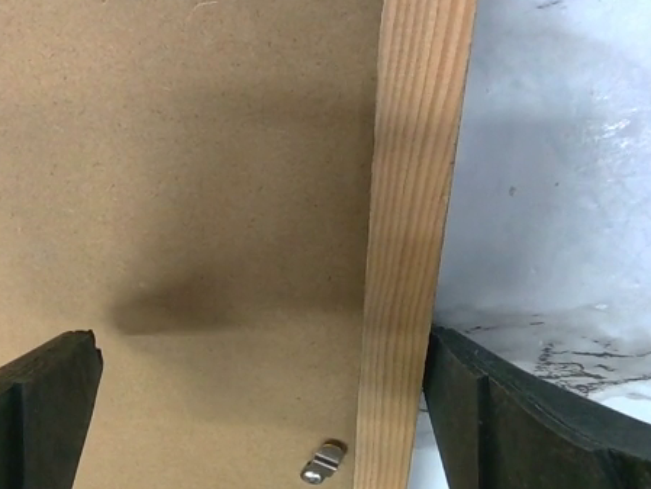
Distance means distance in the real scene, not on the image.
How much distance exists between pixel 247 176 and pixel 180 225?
23 millimetres

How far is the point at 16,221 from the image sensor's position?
0.148m

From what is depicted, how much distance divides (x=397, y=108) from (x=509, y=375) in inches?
2.12

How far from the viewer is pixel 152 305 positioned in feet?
0.507

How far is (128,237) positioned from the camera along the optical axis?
0.476 ft

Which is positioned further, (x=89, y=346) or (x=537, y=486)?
(x=89, y=346)

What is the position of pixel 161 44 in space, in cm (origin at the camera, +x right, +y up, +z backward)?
(-3.5, 4.3, -12.0)

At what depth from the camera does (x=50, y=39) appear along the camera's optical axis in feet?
0.404

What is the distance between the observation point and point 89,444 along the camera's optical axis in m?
0.188

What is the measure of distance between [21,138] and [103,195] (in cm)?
2.4

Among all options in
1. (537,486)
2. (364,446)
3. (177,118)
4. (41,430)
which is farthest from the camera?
(364,446)

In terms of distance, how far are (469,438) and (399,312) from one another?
0.030 meters

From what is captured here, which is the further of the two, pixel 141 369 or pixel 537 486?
pixel 141 369

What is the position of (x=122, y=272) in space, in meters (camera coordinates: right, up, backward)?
(-0.055, -0.007, -0.151)

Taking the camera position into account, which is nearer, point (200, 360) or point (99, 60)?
point (99, 60)

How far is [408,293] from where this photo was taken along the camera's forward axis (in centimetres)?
12.7

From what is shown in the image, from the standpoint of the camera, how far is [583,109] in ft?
0.390

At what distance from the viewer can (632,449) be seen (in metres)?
0.074

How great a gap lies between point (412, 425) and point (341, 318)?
3.3 cm

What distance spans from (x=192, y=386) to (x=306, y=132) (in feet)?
0.285

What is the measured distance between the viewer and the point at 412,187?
0.377 ft

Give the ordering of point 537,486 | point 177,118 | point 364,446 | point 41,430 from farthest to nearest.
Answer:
point 364,446 > point 177,118 > point 41,430 > point 537,486

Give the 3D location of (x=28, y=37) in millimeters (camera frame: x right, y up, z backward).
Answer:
(-66, 46, -124)
